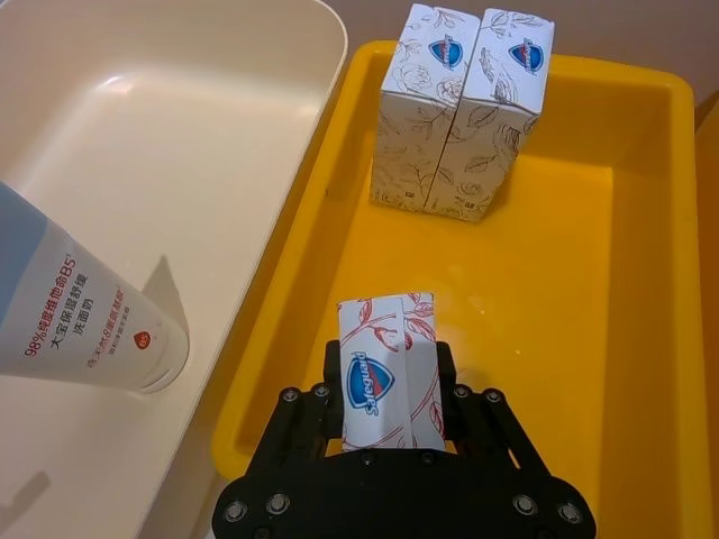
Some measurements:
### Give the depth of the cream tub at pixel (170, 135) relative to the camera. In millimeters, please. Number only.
337

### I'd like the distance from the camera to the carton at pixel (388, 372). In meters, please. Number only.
0.148

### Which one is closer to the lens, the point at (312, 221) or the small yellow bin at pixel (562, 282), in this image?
point at (312, 221)

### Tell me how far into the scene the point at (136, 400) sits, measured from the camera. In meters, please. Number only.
0.254

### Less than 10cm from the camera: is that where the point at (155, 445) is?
no

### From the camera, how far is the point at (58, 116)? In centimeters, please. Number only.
34.3

